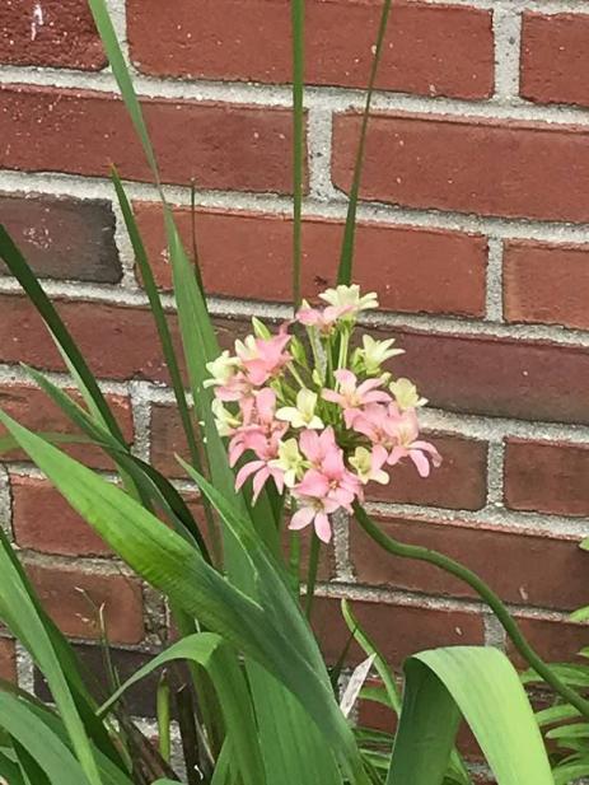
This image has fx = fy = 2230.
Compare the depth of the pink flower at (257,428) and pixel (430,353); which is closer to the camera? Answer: pink flower at (257,428)
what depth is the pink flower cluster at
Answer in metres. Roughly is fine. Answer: 1.0
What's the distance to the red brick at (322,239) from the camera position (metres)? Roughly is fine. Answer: 1.4
